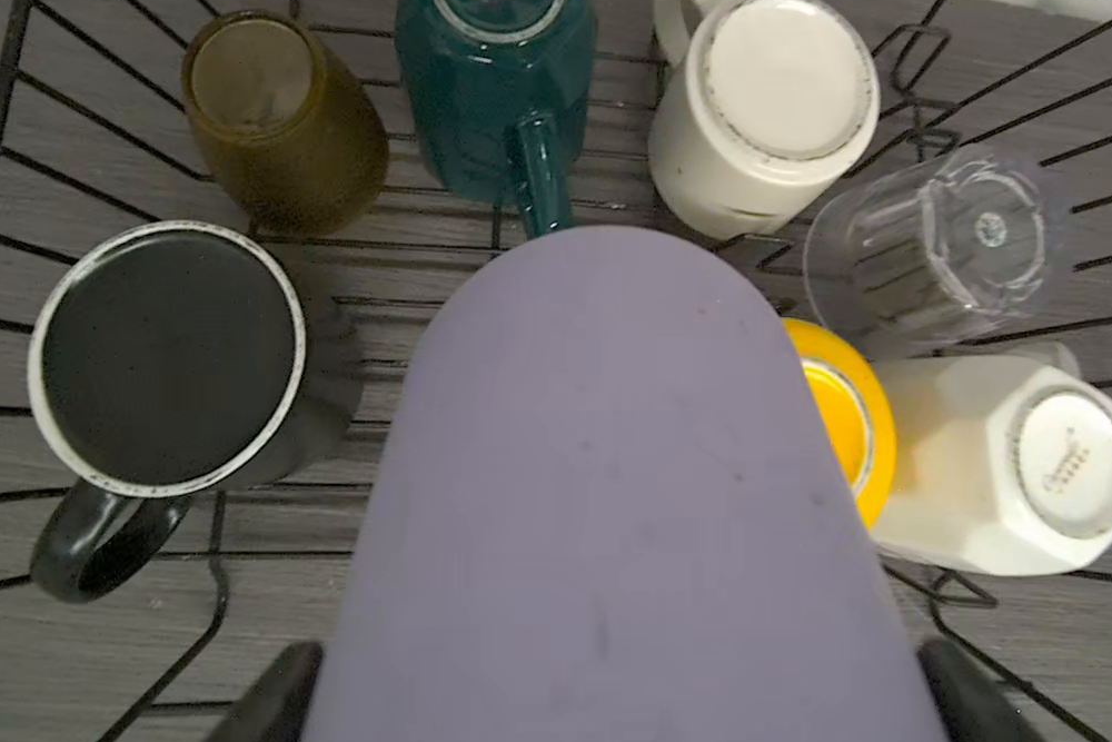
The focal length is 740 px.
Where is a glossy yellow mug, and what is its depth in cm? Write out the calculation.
Location: (278, 107)
Endpoints: (215, 175), (346, 68)
Span in the image = √((346 - 215)² + (175 - 68)²) = 169 px
Physical span ≈ 6.2 cm
Distance = focal length × physical span / span in the image = 740 × 6.2 / 169 = 27.1 cm
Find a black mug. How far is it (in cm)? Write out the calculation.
Location: (197, 385)
Endpoints: (75, 265), (214, 488)
Span in the image = √((214 - 75)² + (488 - 265)²) = 263 px
Physical span ≈ 7.8 cm
Distance = focal length × physical span / span in the image = 740 × 7.8 / 263 = 21.9 cm
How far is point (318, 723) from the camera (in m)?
0.073
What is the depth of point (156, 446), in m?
0.223
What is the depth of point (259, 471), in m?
0.244
